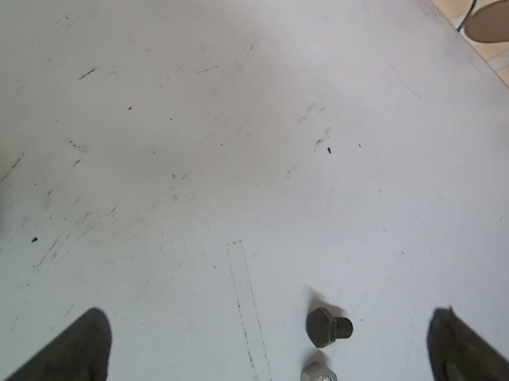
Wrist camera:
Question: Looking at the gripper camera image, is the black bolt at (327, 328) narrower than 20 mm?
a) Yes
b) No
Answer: b

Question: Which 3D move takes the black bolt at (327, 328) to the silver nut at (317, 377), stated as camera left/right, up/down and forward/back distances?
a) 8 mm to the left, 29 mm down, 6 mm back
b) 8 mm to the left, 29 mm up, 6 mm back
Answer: a

